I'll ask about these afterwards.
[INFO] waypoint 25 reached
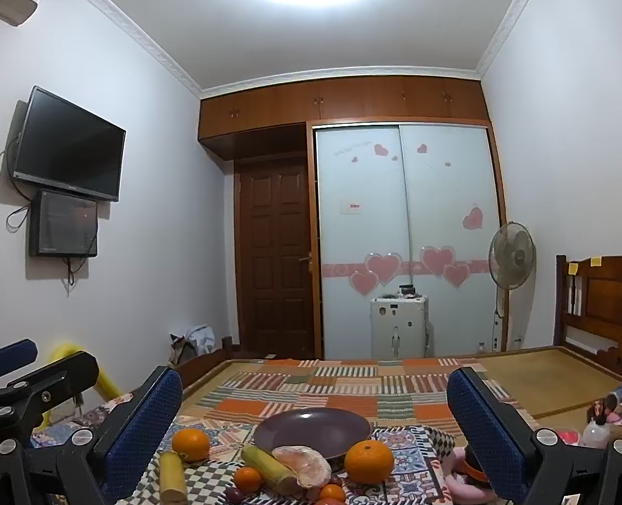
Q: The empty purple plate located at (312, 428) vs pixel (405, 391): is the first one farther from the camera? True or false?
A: False.
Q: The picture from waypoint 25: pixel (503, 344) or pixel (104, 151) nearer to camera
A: Pixel (104, 151).
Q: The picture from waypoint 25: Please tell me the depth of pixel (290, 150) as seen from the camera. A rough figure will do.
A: 3.1m.
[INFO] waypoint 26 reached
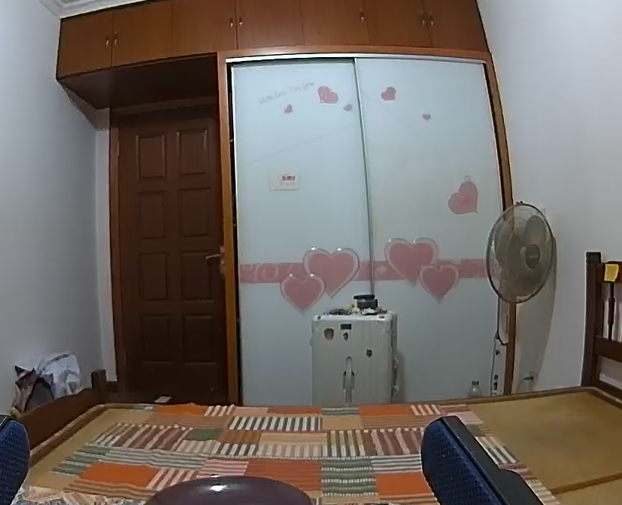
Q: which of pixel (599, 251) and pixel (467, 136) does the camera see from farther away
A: Pixel (467, 136).
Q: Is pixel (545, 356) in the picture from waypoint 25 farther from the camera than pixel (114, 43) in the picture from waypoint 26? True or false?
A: False.
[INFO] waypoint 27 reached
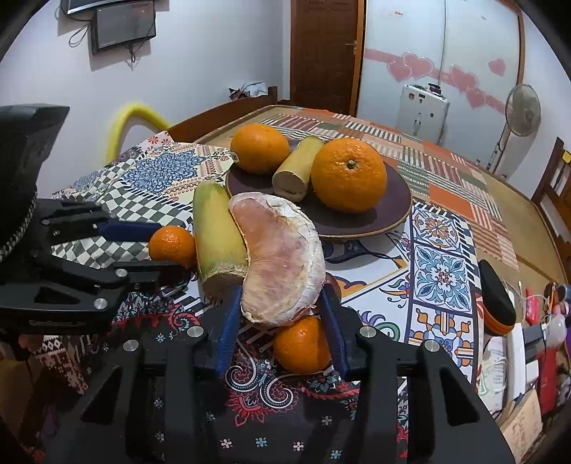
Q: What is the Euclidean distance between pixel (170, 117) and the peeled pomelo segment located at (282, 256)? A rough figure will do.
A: 1.6m.
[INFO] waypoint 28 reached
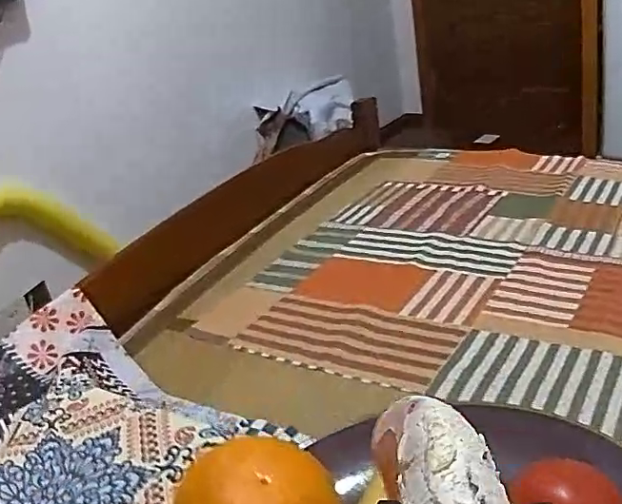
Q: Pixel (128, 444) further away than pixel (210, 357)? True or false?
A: False.
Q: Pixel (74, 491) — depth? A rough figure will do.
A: 0.3m.
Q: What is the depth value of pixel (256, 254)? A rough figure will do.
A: 1.0m.
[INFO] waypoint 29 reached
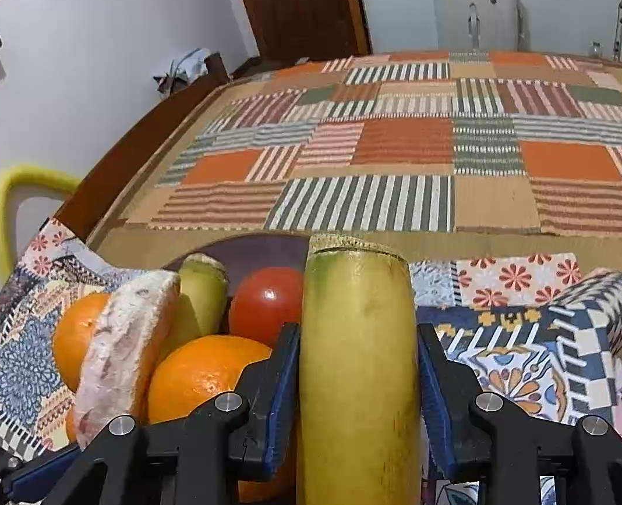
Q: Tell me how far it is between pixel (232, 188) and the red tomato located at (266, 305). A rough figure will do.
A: 0.6m.
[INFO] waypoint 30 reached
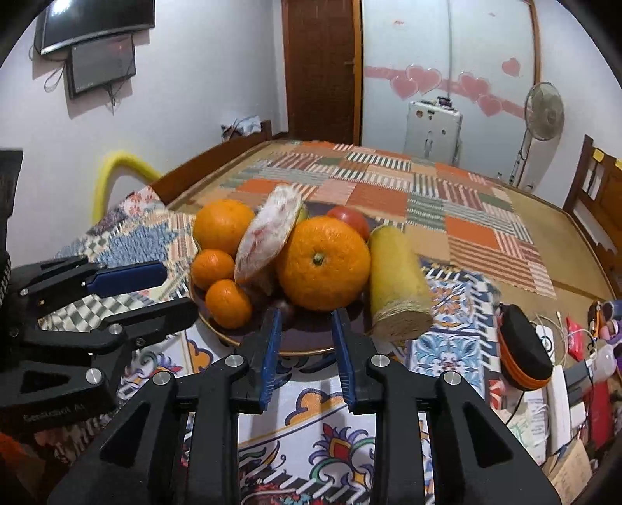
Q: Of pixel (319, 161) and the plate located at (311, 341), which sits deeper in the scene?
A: Pixel (319, 161).
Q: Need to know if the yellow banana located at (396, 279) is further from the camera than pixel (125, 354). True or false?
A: True.
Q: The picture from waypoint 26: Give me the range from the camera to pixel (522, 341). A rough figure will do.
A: 2.1m.
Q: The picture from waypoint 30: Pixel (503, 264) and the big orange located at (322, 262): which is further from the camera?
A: Pixel (503, 264).
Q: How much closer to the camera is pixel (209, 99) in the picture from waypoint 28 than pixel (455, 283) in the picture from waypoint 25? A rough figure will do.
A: 0.4m.
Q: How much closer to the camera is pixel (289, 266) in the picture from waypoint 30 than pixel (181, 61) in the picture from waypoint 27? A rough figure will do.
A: 0.9m.
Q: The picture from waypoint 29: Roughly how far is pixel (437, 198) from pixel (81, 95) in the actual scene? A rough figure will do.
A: 1.5m.
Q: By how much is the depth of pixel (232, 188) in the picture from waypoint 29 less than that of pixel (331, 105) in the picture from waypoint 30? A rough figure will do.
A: 1.5m.
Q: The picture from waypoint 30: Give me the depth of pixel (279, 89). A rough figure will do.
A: 2.3m.
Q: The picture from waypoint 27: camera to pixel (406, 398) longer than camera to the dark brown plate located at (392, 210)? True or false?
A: False.
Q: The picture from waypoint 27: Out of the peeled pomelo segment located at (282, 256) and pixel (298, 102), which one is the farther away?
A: Pixel (298, 102).
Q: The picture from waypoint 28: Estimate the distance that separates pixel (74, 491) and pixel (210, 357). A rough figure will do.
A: 0.4m.
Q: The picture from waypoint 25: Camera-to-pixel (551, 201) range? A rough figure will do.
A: 1.5m.
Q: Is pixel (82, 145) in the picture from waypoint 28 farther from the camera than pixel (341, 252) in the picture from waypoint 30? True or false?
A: True.
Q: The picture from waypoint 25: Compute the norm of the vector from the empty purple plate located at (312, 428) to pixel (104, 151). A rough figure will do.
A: 1.7m.
